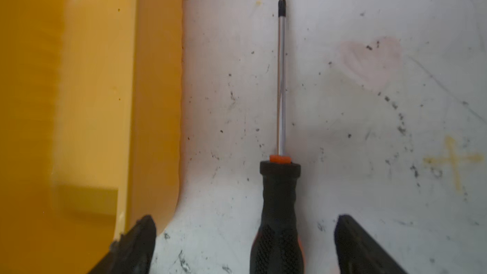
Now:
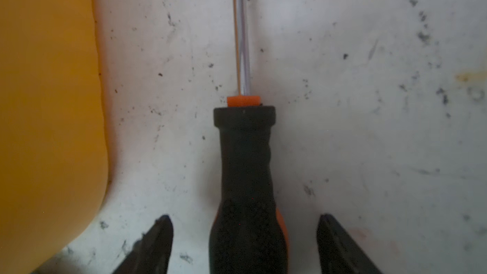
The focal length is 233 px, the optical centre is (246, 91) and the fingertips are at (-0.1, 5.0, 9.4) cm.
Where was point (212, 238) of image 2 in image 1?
[252, 253]
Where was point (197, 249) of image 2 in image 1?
[236, 263]
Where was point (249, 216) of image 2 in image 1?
[279, 238]
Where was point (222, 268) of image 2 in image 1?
out of view
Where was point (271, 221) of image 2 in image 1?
[294, 242]
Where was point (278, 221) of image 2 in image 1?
[299, 246]
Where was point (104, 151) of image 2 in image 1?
[177, 181]
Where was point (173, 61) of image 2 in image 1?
[231, 123]
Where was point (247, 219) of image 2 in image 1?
[278, 241]
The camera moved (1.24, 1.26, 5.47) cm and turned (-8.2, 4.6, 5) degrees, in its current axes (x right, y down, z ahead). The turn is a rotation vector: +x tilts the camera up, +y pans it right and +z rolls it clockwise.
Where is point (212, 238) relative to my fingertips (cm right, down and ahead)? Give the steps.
Match in image 1: (252, 253)
Lens distortion: small
With the camera's turn undone = (252, 253) rotated by (8.2, -4.6, -5) degrees = (245, 207)
Shift in x = 245 − 212 = 33 px
Pixels from centre = 245 − 246 = -1 px
Depth = (focal length × move right − pixels from centre × move ahead) ÷ shift = (233 × 1.24 − (-1) × 5.47) ÷ 33 = (288.92 − (-5.47)) ÷ 33 = 294.39 ÷ 33 = 8.9 cm
Right of the camera ≈ -1.3 cm
Down from the camera ≈ 5.2 cm
Offset = (right, down, depth) − fingertips = (-1.3, 5.2, 8.9) − (-0.1, 5.0, 9.4) = (-1.2, 0.2, -0.5) cm
Between the fingers? yes
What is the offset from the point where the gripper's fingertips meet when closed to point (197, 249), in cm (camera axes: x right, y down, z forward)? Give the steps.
Match in image 1: (236, 263)
Lens distortion: small
With the camera's turn undone = (236, 263) rotated by (8.2, -4.6, -5) degrees = (231, 218)
Shift in x = 231 − 197 = 34 px
Pixels from centre = 231 − 246 = -15 px
Depth = (focal length × move right − pixels from centre × move ahead) ÷ shift = (233 × 1.24 − (-15) × 5.47) ÷ 34 = (288.92 − (-82.05)) ÷ 34 = 370.97 ÷ 34 = 10.9 cm
Right of the camera ≈ -2.3 cm
Down from the camera ≈ 6.9 cm
Offset = (right, down, depth) − fingertips = (-2.3, 6.9, 10.9) − (-0.1, 5.0, 9.4) = (-2.2, 1.9, 1.5) cm
Between the fingers? no
